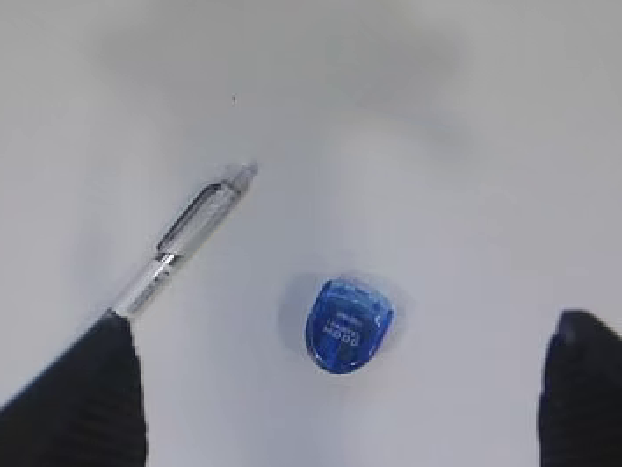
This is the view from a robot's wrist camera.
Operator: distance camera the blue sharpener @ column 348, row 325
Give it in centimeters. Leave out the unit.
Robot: 40.0
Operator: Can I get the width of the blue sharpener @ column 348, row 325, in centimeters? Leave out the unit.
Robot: 3.7
